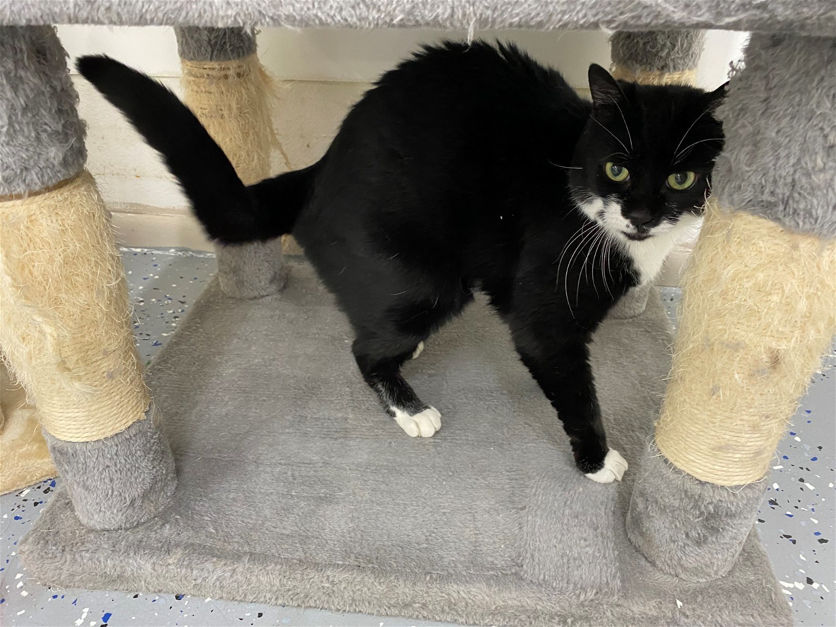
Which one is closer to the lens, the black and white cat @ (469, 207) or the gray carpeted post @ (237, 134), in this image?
The black and white cat is in front.

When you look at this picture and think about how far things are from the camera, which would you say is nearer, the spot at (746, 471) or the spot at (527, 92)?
The spot at (746, 471) is nearer.

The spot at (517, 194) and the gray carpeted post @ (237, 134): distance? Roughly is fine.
That's roughly 0.37 metres.

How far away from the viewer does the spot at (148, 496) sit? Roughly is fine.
About 0.66 metres from the camera.

